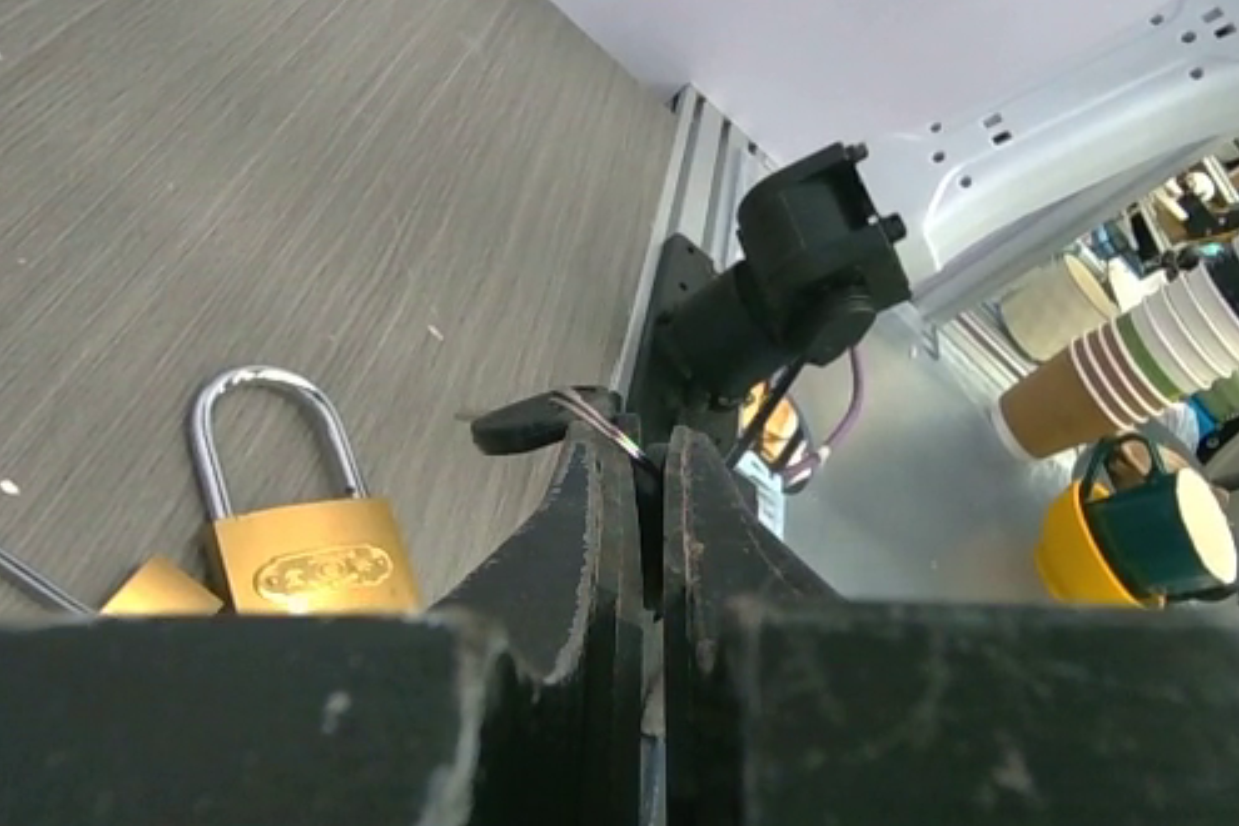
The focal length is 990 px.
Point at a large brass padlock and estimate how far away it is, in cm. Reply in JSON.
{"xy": [304, 559], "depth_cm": 31.9}
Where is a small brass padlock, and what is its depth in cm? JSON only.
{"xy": [158, 586], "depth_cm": 28.7}
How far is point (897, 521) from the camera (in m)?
0.65
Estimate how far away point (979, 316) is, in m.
1.00
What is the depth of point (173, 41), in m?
0.42
